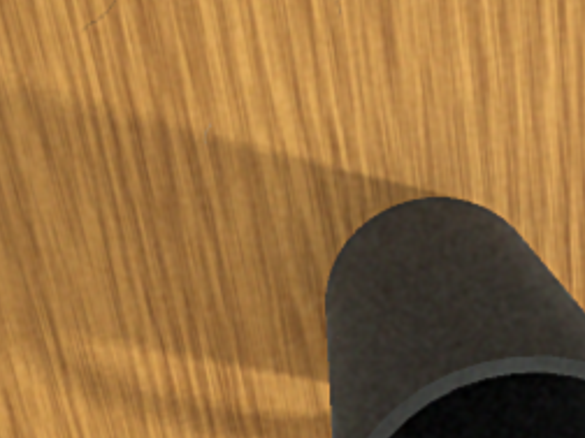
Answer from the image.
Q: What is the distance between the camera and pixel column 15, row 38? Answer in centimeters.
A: 24 cm
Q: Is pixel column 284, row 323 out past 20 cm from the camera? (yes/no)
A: yes
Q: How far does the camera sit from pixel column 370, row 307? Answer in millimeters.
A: 195 mm
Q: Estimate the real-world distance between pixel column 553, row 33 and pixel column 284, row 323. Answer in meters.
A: 0.11 m
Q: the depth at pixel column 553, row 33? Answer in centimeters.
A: 24 cm
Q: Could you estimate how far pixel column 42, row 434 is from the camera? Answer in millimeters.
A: 275 mm
